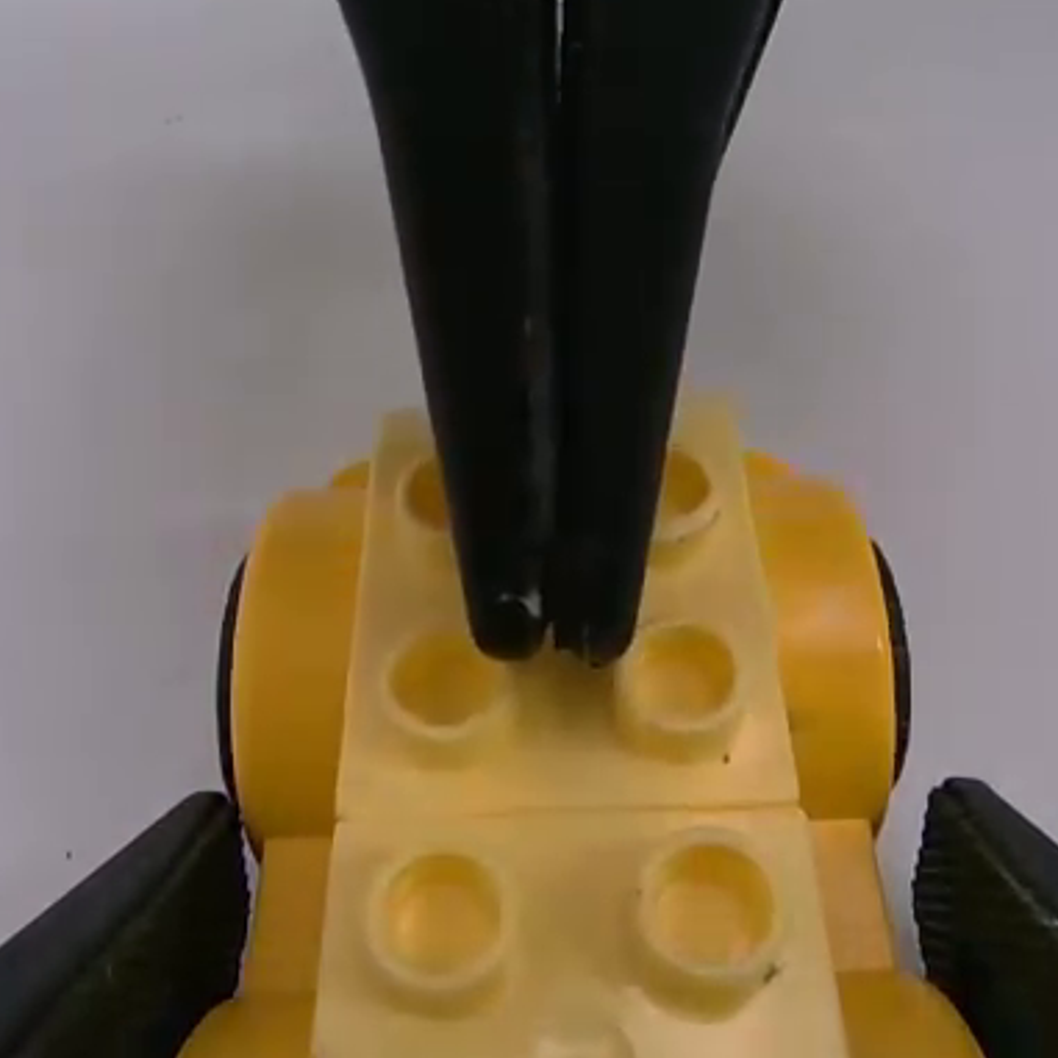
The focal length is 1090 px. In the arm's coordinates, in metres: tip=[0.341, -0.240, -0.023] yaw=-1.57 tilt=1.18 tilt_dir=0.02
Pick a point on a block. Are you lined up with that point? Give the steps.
Block: at (595, 962)
Going straight down, the gripper lands at: (584, 851)
Gap right in the image ≈ 0.002 m
Gap up in the image ≈ -0.018 m
Image right, in the arm's axes = (cos(yaw), sin(yaw)) = (cos(-1.57), sin(-1.57)) = (0.001, -1.000)
Image up, in the arm's axes = (-sin(yaw), cos(yaw)) = (1.000, 0.001)
Move = gap right · image right + gap up · image up = 0.002 · (0.001, -1.000) + (-0.018) · (1.000, 0.001) = (-0.018, -0.002) m
Target = tip + move = (0.341, -0.240) + (-0.018, -0.002) = (0.323, -0.242) m
Length of the move = √((-0.018)² + (-0.002)²) = 0.018 m
Lined up (within 0.02 m)? 0.018 < 0.02, so yes
